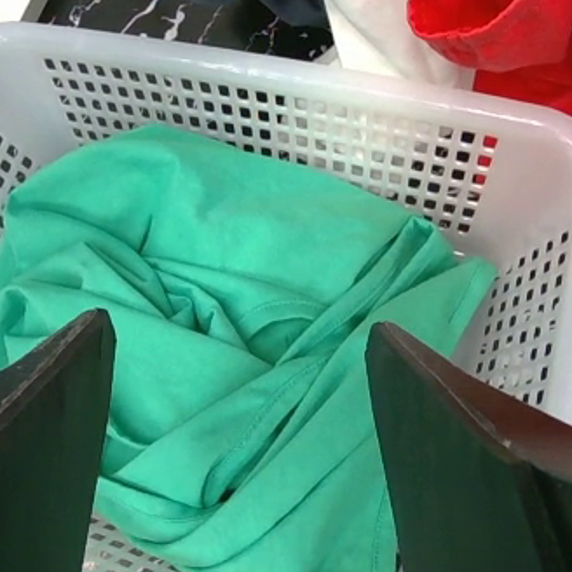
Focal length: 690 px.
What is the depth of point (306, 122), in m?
0.361
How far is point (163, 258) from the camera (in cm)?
35.5
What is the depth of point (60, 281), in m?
0.345
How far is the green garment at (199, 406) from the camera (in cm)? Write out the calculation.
Physical size: about 20.2 cm
Edges: (148, 552), (286, 162)
Apparent size = sqrt((286 - 148)^2 + (552 - 162)^2) = 414 px
Depth = focal length * physical size / apparent size = 690 * 20.2 / 414 = 33.7 cm
